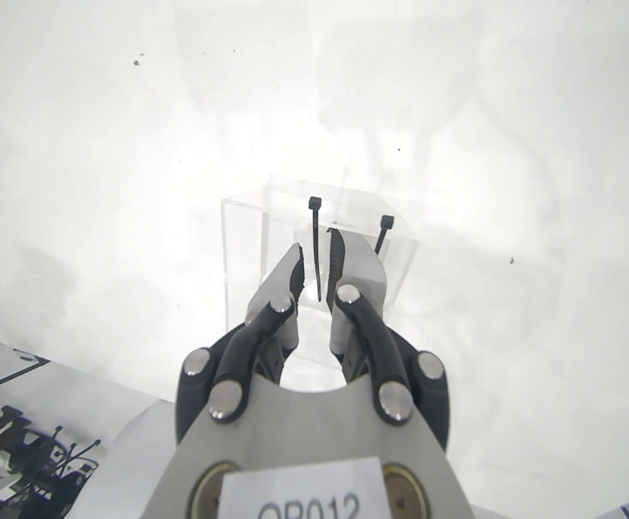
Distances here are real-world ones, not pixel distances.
est. distance the spot at (x=207, y=49) to the spot at (x=455, y=109): 129 millimeters.
est. distance the spot at (x=582, y=302) to the spot at (x=124, y=106): 303 millimeters.
est. distance the spot at (x=105, y=212) to the spot at (x=398, y=169): 224 millimeters.
farther item, the spot at (x=105, y=212) vs the spot at (x=582, y=302): The spot at (x=105, y=212).
farther item, the spot at (x=207, y=49) vs the spot at (x=204, y=147): The spot at (x=204, y=147).
camera depth of the spot at (x=455, y=109): 105 millimeters.
